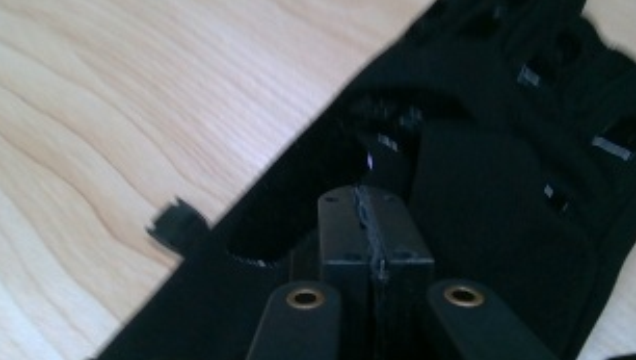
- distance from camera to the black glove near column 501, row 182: 121 millimeters
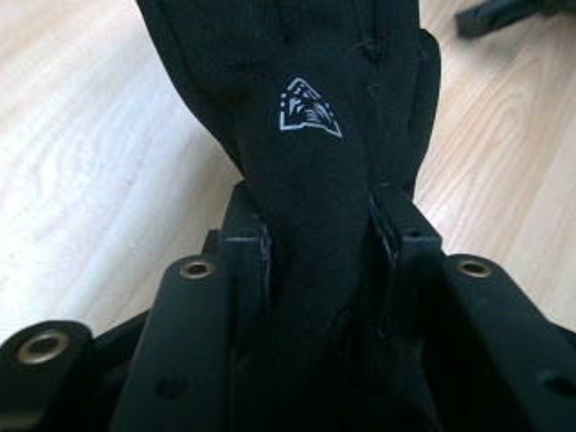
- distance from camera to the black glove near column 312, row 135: 92 millimeters
